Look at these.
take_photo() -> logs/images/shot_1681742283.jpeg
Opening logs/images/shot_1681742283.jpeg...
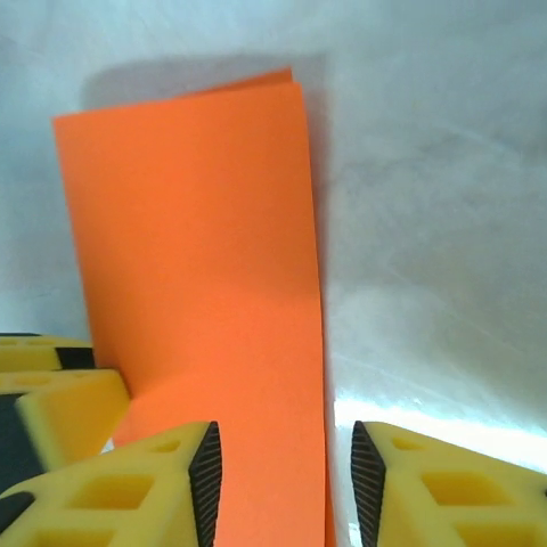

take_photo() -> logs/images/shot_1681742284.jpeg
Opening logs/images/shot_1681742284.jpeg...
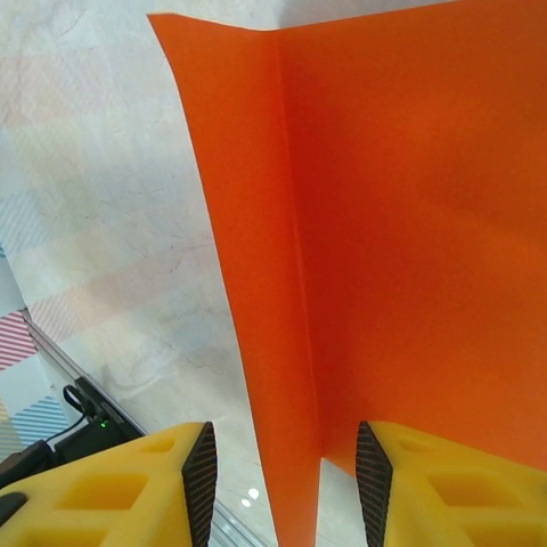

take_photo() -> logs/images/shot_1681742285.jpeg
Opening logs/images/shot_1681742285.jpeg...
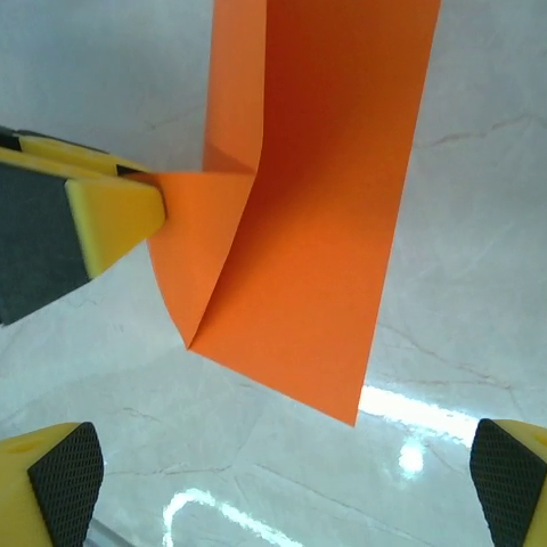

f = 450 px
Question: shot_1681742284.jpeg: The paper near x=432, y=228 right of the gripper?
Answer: yes

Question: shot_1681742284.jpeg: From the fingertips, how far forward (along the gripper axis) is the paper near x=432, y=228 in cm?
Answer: 5.5

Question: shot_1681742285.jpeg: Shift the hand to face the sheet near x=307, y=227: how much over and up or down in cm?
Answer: right by 1.0 and up by 0.9

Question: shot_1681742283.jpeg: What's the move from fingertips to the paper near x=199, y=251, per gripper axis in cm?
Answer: left by 2.5, up by 2.0 and forward by 5.5

